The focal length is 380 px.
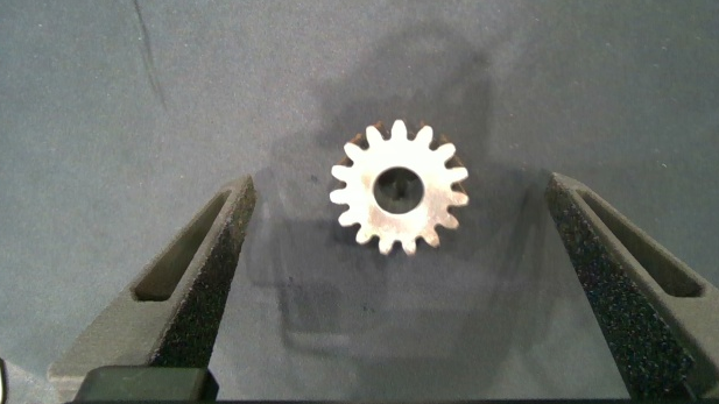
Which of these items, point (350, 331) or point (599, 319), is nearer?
point (599, 319)

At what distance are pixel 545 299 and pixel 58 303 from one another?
210 millimetres

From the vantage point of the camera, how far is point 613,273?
0.088m

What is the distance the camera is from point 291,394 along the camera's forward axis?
0.171m

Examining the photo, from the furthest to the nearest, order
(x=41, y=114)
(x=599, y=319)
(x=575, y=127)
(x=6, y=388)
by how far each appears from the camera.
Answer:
(x=6, y=388), (x=41, y=114), (x=575, y=127), (x=599, y=319)

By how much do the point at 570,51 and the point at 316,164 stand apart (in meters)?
0.093

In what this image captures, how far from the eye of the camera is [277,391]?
0.563 feet

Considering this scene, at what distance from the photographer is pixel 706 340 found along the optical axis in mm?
66

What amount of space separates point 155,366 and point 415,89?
0.107 m

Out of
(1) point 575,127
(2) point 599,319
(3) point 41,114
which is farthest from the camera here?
(3) point 41,114

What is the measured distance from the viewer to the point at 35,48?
0.460 ft

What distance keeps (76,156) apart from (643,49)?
207 mm

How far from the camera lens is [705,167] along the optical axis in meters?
0.124

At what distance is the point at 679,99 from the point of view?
12.0 centimetres

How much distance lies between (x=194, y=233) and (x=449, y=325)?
0.343 feet

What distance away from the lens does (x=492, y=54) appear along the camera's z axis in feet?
0.402

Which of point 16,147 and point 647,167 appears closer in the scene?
point 647,167

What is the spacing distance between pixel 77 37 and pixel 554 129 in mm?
172

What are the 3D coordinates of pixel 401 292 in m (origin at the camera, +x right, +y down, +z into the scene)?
(0.017, 0.036, 0.151)

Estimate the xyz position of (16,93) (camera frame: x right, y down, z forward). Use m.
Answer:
(-0.131, -0.041, 0.146)

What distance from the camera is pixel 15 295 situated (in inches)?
6.84

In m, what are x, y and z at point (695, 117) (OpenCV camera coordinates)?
(0.109, -0.028, 0.120)
